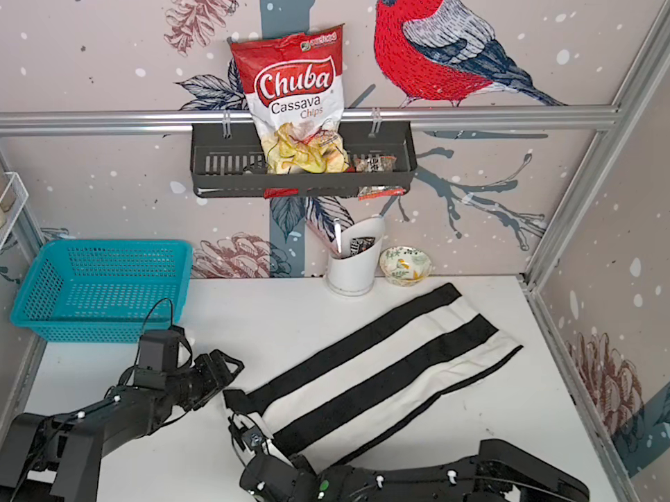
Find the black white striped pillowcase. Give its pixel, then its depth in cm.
(322, 405), 100.2 cm
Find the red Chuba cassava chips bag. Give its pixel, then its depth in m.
(293, 80), 0.807 m
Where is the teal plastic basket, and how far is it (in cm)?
(75, 291), 123.3 cm
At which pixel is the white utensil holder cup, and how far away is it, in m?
(351, 272), 1.159 m
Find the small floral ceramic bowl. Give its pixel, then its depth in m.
(400, 264), 1.260 m
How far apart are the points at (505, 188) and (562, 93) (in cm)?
22.8
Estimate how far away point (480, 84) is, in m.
0.935
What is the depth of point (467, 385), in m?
1.021
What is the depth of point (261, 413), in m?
0.976
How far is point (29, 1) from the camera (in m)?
0.810
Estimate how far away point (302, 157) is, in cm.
87.6
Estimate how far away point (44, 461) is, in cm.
53.7
